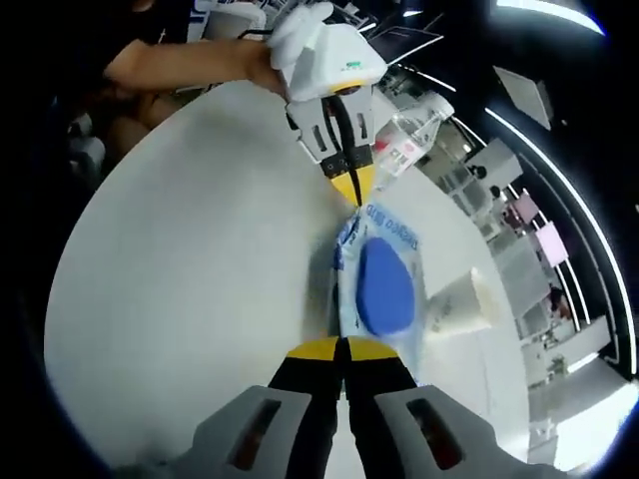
Question: Find the distance between the point at (x=392, y=204) and the camera. A rough figure will do.
Answer: 36 centimetres

Question: hey which is further back, the point at (x=259, y=339) or the point at (x=245, y=197)
Answer: The point at (x=245, y=197)

Question: Depth reading at the point at (x=346, y=418)? A rough figure will do.
Answer: 12 centimetres

Question: what is distance of the point at (x=404, y=101) to the camera
A rough figure will do.
Answer: 214 centimetres

Question: What's the depth to the point at (x=272, y=161)? A rough figure will do.
Answer: 22 centimetres

